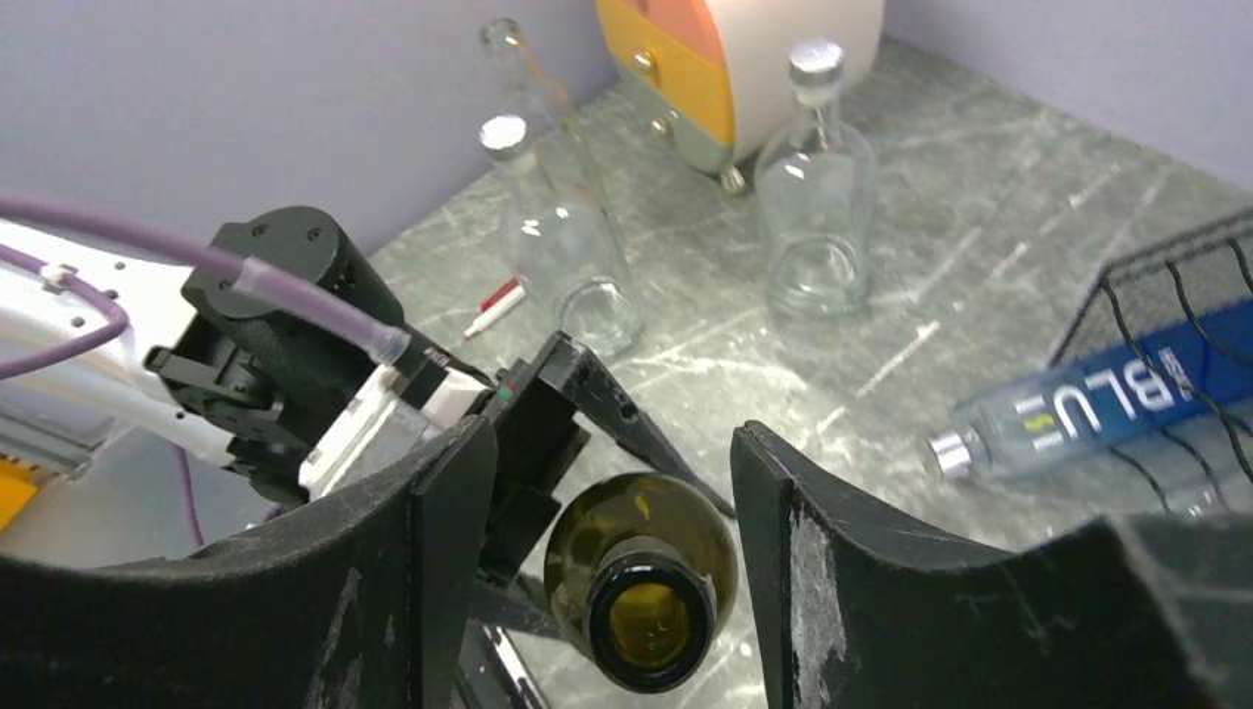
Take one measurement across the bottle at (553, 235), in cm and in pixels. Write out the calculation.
Real size ≈ 8.5 cm
Edges: (507, 258), (603, 212)
Size in the image = √((603 - 507)² + (258 - 212)²) = 106 px
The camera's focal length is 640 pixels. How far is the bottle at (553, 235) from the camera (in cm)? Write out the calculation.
Distance from the camera = focal length · real size / size in the image = 640 · 8.5 / 106 = 51.3 cm
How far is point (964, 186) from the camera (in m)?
0.608
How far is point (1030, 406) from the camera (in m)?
0.408
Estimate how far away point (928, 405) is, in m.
0.507
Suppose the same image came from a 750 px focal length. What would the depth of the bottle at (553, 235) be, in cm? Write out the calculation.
Distance from the camera = focal length · real size / size in the image = 750 · 8.5 / 106 = 60.1 cm
